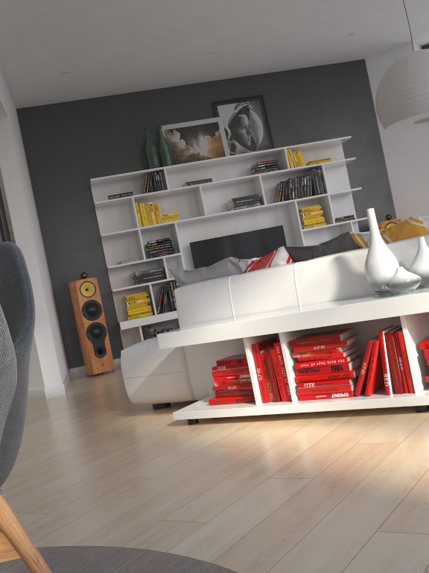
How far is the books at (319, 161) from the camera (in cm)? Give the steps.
Endpoints: (307, 163), (331, 159)
Real size ≈ 28.3 cm
Apparent size = √((331 - 307)² + (163 - 159)²) = 24 px
Focal length ≈ 660 px
Depth = focal length · real size / apparent size = 660 · 28.3 / 24 = 778.2 cm
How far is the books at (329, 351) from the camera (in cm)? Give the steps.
Endpoints: (293, 357), (356, 344)
Real size ≈ 30.5 cm
Apparent size = √((356 - 293)² + (357 - 344)²) = 64 px
Depth = focal length · real size / apparent size = 660 · 30.5 / 64 = 314.5 cm
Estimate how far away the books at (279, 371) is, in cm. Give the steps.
Endpoints: (272, 348), (285, 401)
Real size ≈ 26.9 cm
Apparent size = √((285 - 272)² + (401 - 348)²) = 55 px
Depth = focal length · real size / apparent size = 660 · 26.9 / 55 = 322.8 cm
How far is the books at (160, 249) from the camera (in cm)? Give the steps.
Endpoints: (146, 249), (173, 248)
Real size ≈ 30.4 cm
Apparent size = √((173 - 146)² + (249 - 248)²) = 27 px
Depth = focal length · real size / apparent size = 660 · 30.4 / 27 = 743.1 cm
